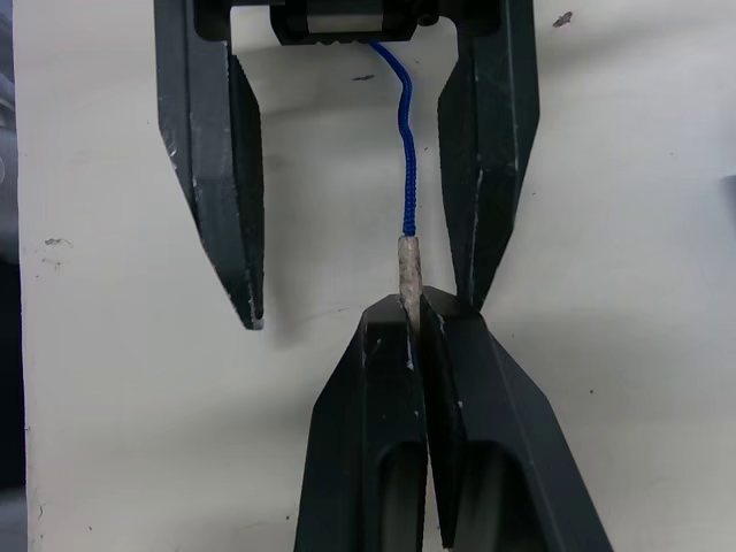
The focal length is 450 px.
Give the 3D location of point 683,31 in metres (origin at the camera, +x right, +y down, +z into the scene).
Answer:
(0.094, -0.072, 0.132)

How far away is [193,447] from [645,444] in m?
0.103

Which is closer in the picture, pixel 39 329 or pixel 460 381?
pixel 460 381

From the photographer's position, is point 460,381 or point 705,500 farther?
point 705,500

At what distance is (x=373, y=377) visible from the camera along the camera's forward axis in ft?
0.224

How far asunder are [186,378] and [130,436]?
0.018m

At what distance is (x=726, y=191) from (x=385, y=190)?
0.090 metres

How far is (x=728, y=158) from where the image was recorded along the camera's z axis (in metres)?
0.120

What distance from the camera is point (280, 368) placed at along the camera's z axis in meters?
0.108

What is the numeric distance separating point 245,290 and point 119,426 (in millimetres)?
50

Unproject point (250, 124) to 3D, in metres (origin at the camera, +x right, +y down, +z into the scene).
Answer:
(-0.025, -0.031, 0.095)

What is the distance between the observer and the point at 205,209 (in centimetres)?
8.4

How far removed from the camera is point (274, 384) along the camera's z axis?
4.19 inches

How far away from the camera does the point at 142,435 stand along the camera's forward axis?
105 mm

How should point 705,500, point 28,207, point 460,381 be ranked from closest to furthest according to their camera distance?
1. point 460,381
2. point 705,500
3. point 28,207

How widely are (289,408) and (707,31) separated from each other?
0.525ft

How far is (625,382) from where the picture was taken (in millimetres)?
104

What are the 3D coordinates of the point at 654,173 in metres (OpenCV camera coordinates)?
(0.077, -0.027, 0.119)

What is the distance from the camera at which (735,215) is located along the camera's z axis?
115 mm

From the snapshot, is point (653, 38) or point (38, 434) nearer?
point (38, 434)

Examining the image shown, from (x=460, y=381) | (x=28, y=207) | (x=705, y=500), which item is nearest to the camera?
(x=460, y=381)

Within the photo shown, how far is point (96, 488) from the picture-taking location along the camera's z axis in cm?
10.2
